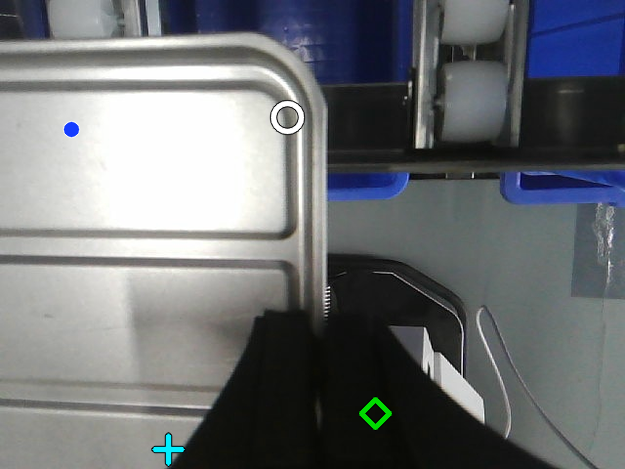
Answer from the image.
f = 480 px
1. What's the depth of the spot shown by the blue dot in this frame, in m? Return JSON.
{"value_m": 0.126}
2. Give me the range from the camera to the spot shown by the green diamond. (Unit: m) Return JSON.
{"value_m": 0.081}
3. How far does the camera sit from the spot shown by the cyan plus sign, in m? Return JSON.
{"value_m": 0.148}
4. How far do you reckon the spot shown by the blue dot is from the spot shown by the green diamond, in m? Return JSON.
{"value_m": 0.102}
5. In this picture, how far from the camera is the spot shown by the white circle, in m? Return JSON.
{"value_m": 0.119}
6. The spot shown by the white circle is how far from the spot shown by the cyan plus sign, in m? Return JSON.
{"value_m": 0.107}
